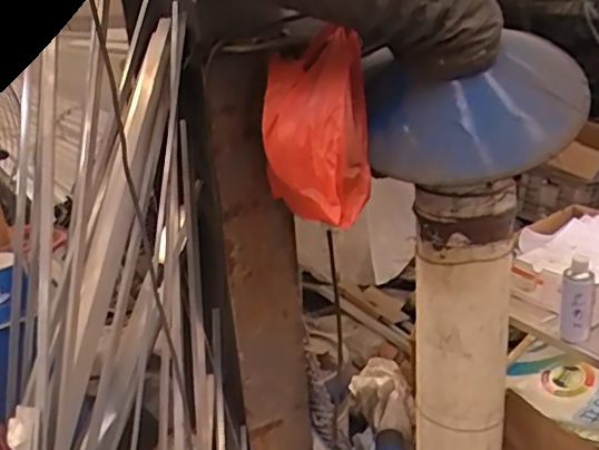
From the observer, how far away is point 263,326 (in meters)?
1.33

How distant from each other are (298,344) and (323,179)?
496 millimetres

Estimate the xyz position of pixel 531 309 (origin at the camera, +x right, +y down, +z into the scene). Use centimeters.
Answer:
(54.1, 19.6, 146.4)

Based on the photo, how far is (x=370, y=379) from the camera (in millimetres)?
1813

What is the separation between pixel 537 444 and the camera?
4.791ft

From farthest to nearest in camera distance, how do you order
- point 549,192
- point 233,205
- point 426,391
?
point 549,192 > point 426,391 > point 233,205

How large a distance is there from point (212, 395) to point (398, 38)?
913mm

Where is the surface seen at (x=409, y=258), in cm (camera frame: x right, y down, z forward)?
(42.4, 13.1, 242.7)

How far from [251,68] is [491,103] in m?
0.46

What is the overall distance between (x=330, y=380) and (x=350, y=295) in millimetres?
830

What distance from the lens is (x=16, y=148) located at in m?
1.26

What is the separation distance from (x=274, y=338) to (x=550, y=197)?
1.81 m

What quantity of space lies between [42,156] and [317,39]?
57.9 cm

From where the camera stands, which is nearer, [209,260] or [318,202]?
[318,202]

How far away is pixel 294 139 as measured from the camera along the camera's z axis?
109.3 cm

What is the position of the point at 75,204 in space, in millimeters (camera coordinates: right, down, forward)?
(-429, -39, 1200)

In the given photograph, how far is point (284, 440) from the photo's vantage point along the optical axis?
1.49m

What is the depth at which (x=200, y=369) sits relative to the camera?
1.47 m

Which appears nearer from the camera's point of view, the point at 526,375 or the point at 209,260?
the point at 209,260

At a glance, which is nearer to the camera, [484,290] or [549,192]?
[484,290]

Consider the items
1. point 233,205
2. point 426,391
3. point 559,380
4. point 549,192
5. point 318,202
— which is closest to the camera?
point 318,202

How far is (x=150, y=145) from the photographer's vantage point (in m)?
1.32

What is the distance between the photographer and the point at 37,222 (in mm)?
1242
